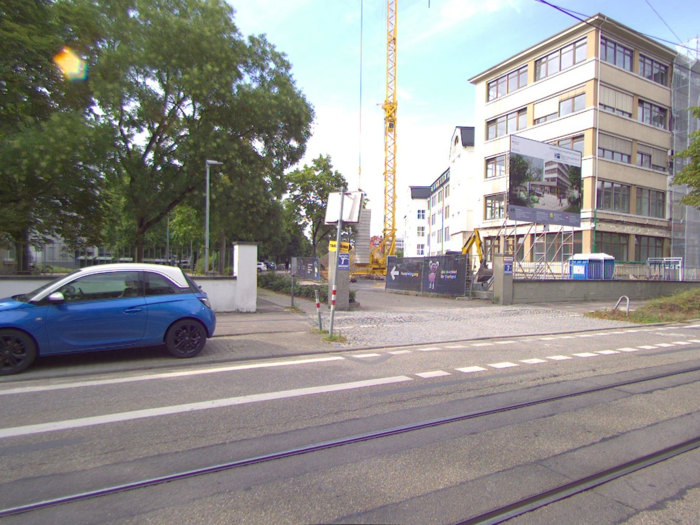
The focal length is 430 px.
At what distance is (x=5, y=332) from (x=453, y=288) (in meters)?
16.8

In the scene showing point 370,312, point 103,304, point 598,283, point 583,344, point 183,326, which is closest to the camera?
point 103,304

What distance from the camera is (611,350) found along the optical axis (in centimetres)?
794

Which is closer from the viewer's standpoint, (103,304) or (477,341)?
(103,304)

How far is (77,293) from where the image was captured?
641cm

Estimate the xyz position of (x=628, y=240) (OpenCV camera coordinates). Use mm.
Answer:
(24747, -1846, 37961)

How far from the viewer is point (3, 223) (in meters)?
15.8

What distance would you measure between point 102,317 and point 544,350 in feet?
24.2

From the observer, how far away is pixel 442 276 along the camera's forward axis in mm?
20649

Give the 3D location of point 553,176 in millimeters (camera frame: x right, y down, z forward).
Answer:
(9361, -3786, 19717)

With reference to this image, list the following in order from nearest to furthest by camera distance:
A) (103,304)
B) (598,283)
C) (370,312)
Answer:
1. (103,304)
2. (370,312)
3. (598,283)

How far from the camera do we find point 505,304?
15.9 m

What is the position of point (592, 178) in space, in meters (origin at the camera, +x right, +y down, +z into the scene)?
(19.90, -6.63, 35.20)

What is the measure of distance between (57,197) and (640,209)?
147ft

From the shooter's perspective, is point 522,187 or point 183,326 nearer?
point 183,326

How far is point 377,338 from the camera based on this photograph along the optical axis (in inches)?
354

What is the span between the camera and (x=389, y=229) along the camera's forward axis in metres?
42.0

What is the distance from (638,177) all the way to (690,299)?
26811 mm

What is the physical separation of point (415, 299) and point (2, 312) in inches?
522

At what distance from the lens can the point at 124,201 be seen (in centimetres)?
1679

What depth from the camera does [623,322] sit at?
12979mm

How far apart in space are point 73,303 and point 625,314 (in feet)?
51.4

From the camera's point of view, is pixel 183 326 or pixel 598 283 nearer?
pixel 183 326
